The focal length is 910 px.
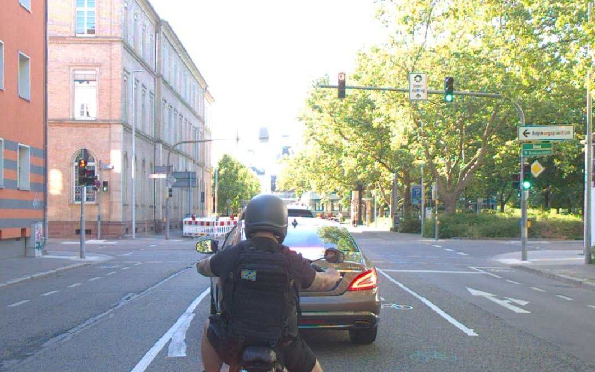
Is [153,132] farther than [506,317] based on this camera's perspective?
Yes

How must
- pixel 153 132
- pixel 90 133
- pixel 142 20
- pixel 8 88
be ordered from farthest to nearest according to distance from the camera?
pixel 153 132, pixel 142 20, pixel 90 133, pixel 8 88

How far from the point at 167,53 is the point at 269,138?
16269 mm

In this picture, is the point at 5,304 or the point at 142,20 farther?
the point at 142,20

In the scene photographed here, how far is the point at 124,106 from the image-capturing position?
50.5m

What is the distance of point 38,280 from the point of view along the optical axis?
70.0ft

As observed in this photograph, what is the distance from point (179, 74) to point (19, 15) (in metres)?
43.2

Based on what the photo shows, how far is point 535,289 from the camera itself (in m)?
19.4

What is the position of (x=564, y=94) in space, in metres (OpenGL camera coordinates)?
(15.11, 4.92, -51.09)

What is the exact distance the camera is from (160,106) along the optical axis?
60797 millimetres

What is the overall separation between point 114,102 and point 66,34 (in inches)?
169

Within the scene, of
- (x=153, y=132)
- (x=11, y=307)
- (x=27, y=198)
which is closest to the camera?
(x=11, y=307)

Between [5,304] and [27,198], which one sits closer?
[5,304]

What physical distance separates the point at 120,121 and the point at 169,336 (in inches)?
1498

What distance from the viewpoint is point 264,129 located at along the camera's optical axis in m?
52.1

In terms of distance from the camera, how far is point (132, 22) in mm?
51457

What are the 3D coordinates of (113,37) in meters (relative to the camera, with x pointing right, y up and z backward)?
(-9.78, 7.51, -48.46)

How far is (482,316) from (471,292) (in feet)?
14.4

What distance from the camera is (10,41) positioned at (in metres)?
27.4

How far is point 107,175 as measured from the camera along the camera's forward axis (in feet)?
159

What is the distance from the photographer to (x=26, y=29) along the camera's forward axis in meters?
29.1

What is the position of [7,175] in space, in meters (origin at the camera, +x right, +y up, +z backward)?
(-8.64, 0.30, -27.11)

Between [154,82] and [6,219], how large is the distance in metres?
34.5
